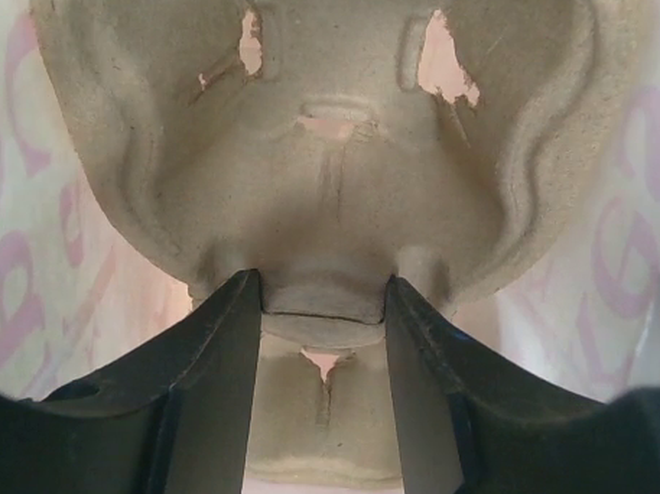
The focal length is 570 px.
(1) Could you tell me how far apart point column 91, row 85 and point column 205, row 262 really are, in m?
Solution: around 0.051 m
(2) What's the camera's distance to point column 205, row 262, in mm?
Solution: around 141 mm
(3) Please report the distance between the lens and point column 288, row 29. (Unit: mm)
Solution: around 143 mm
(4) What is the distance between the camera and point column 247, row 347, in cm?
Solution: around 11.8 cm
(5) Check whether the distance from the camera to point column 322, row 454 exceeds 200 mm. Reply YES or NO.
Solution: NO
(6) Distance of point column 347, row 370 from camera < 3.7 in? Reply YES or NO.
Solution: NO
